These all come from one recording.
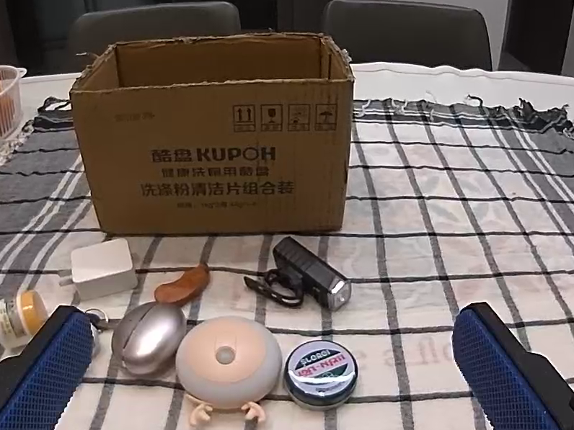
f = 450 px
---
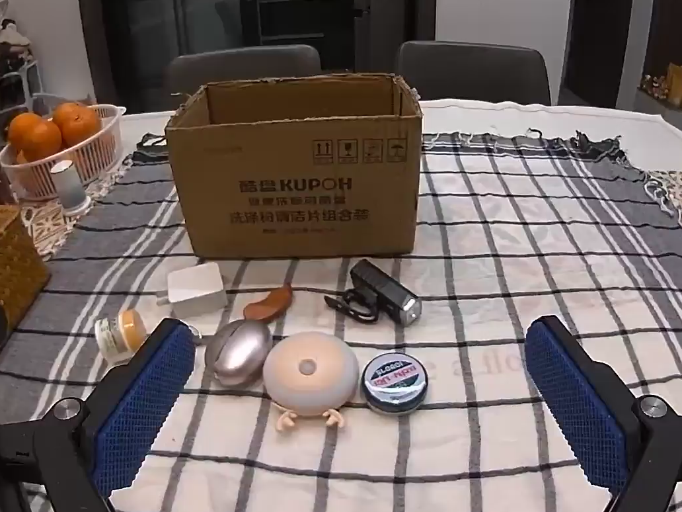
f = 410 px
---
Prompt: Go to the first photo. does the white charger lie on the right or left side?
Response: left

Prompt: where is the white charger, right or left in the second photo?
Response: left

